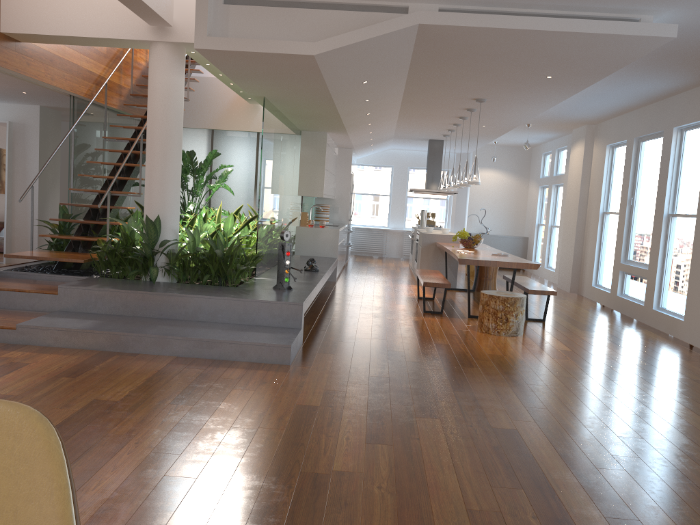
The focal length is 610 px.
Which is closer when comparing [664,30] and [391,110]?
[664,30]

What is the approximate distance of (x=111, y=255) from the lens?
571 centimetres

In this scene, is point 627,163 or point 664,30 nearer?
point 664,30

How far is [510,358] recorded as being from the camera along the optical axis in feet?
16.9

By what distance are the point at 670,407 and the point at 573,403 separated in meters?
0.68

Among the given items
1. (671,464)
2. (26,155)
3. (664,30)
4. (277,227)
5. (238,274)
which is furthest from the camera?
(26,155)

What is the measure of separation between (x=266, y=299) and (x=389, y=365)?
121cm

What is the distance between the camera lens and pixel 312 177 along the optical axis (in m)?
9.27

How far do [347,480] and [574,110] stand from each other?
23.7 feet

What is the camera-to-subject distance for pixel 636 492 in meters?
2.76

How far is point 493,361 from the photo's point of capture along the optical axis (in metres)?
5.00

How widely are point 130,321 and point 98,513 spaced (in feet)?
9.20

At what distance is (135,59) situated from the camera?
857 centimetres

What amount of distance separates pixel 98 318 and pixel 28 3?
3.01m

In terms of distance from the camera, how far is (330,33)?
4479 mm

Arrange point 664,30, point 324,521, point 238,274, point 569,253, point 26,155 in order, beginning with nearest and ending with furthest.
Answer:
point 324,521, point 664,30, point 238,274, point 26,155, point 569,253

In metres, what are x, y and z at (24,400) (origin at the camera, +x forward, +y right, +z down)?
(3.42, -1.84, 0.78)

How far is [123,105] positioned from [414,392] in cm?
630

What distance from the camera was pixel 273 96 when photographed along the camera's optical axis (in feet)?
20.5

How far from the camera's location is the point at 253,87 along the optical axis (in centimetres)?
584

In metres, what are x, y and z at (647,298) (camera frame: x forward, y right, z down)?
(7.35, 3.61, 0.43)

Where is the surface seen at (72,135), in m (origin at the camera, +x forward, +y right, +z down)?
(6.86, -3.14, -1.44)

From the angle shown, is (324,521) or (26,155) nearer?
(324,521)
